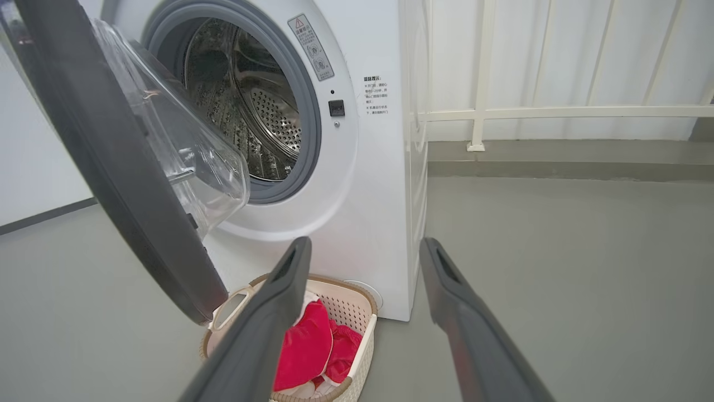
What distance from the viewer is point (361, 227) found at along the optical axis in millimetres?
462

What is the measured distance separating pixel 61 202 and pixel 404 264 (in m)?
1.678

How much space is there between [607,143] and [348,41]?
124.1 centimetres

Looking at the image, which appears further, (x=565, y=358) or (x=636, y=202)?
(x=636, y=202)

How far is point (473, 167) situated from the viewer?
1.056 m

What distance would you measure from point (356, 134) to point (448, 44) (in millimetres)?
897

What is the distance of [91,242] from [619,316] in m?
1.707

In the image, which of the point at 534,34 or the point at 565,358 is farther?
the point at 534,34

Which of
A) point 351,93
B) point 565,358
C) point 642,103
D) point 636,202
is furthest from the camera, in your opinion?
point 642,103

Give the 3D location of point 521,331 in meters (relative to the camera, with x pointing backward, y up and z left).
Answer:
(-0.528, -0.265, -0.340)

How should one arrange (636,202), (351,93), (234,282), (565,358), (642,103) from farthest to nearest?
1. (642,103)
2. (636,202)
3. (234,282)
4. (565,358)
5. (351,93)

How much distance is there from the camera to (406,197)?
16.25 inches

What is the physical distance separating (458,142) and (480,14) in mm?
472

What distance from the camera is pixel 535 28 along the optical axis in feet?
3.072

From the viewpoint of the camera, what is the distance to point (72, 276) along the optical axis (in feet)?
2.945

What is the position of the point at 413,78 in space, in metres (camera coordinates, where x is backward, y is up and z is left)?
(-0.402, 0.179, -0.093)

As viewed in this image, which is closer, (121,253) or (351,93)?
(351,93)

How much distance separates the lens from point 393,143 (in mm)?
371

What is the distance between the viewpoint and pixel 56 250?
106.6 centimetres

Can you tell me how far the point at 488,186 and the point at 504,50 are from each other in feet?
1.694

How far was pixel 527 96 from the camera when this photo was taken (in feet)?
3.449

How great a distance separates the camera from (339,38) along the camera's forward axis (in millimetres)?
324

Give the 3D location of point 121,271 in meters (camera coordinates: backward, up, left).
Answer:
(-0.887, -0.242, 0.764)
